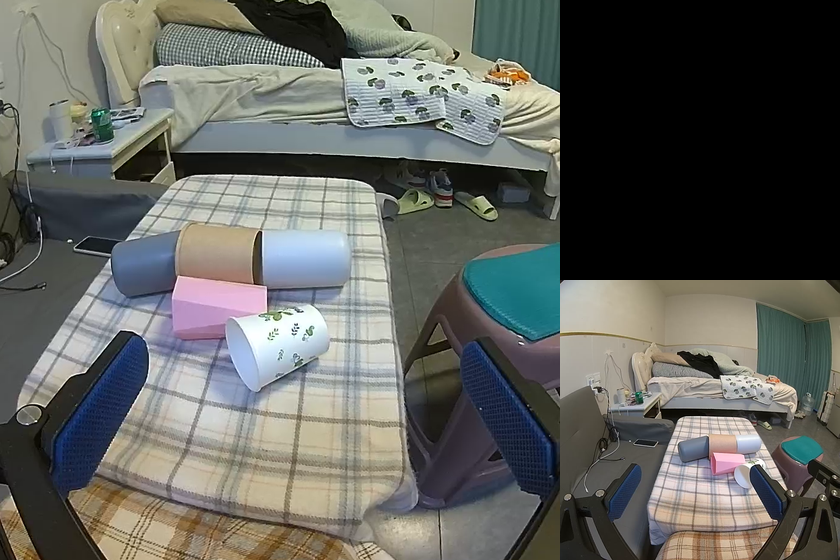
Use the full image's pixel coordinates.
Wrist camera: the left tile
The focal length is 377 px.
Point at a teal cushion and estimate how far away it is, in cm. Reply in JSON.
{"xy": [539, 299], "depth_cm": 49.0}
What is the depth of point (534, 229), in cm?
152.5
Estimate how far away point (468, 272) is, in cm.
54.8
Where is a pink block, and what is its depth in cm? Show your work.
Pixel: (215, 306)
Opposite edges: (214, 339), (222, 281)
Apparent size = √((222 − 214)² + (339 − 281)²) = 59 px
True size ≈ 6.1 cm
Depth = focal length × true size / apparent size = 377 × 6.1 / 59 = 39.0 cm
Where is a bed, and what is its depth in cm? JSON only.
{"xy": [337, 103], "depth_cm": 143.6}
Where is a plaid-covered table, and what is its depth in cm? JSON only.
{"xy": [245, 428], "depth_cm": 29.6}
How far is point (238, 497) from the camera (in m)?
0.233
